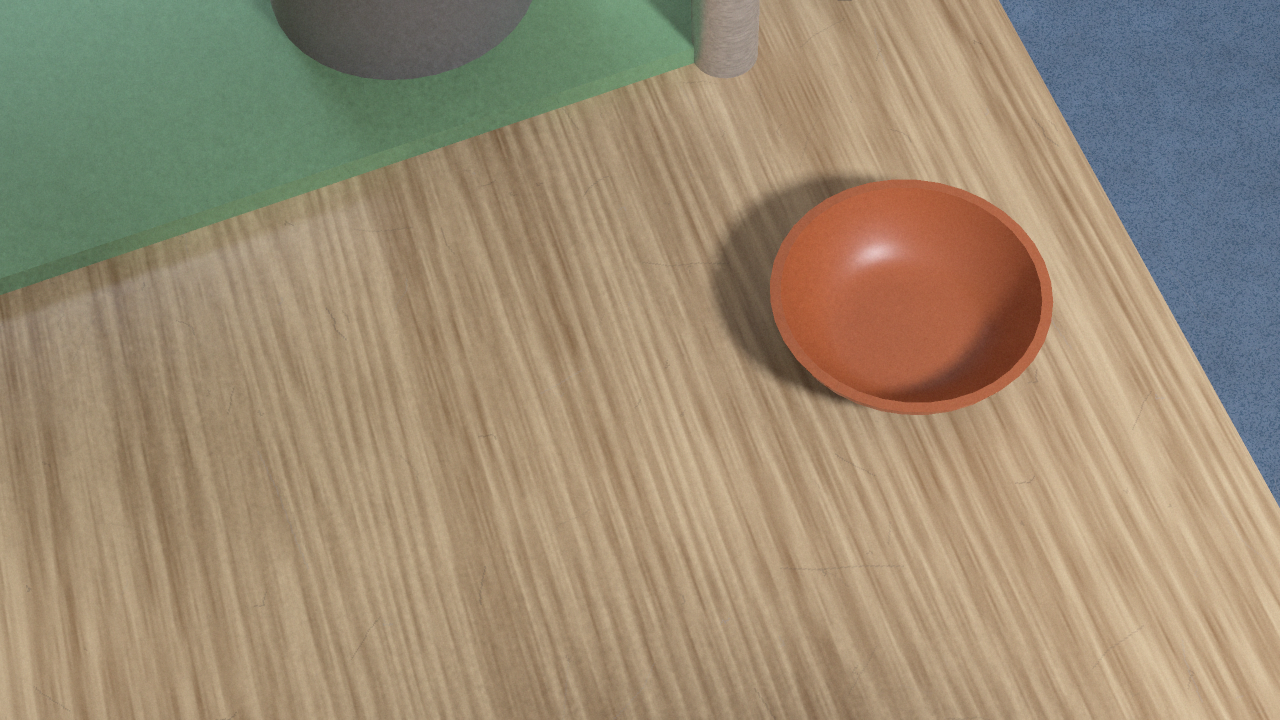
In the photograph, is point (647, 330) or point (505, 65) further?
point (505, 65)

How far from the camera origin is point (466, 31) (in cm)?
60.2

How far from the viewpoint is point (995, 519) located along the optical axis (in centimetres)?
53.2

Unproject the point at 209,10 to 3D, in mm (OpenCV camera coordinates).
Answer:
(-137, -111, 628)

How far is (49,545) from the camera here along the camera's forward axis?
1.758ft

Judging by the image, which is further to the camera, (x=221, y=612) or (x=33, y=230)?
(x=33, y=230)

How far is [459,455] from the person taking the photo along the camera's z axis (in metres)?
0.55

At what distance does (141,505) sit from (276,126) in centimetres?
12.9

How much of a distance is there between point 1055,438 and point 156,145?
11.05 inches

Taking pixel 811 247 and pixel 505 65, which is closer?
pixel 811 247

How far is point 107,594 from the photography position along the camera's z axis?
0.53 meters

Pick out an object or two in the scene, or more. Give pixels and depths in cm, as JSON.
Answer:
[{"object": "bowl", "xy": [911, 296], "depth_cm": 56.6}]

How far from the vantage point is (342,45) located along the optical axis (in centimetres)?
60.1

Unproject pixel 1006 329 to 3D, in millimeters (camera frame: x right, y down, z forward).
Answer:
(102, -9, 552)

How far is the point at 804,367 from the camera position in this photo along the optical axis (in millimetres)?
559

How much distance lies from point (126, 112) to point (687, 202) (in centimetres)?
17.5

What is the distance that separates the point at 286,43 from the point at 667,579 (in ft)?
0.72

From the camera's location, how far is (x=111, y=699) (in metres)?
0.51
